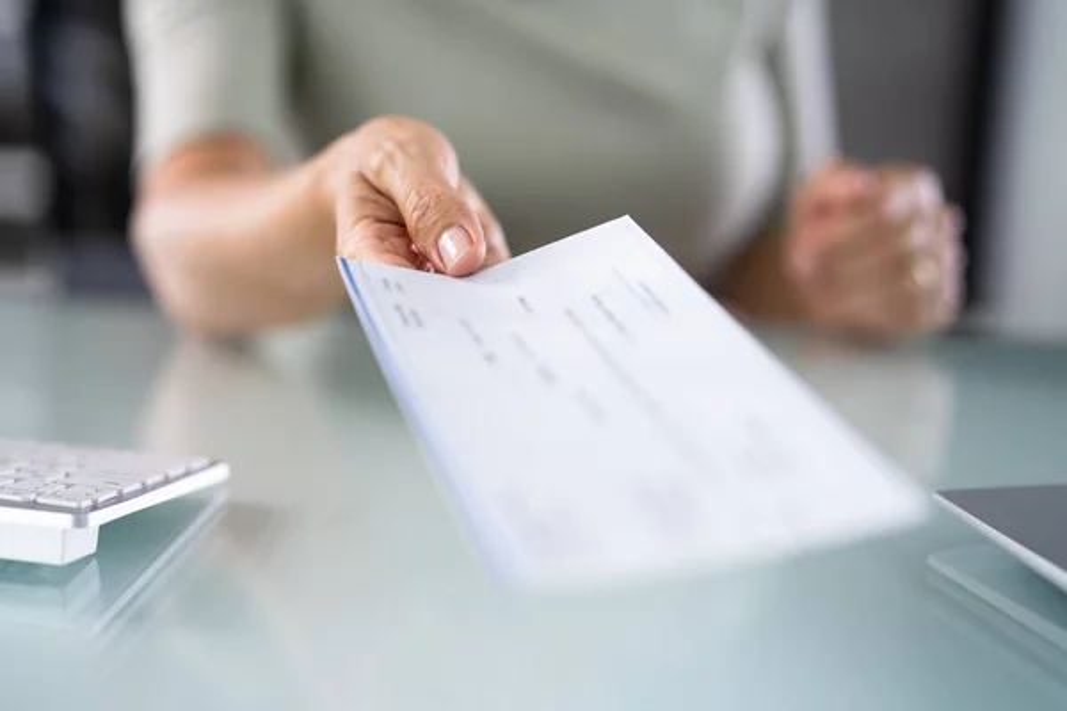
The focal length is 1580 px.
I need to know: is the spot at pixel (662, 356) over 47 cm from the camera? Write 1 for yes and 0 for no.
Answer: 0
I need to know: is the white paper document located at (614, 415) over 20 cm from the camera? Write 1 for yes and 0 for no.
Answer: 1
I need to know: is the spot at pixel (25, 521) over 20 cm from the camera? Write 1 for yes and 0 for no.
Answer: 1
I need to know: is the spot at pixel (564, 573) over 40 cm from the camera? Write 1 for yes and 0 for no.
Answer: 0
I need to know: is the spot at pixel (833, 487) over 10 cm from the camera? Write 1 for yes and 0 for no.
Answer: 1
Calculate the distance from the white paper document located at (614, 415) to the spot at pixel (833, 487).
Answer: It's about 2.0 in.
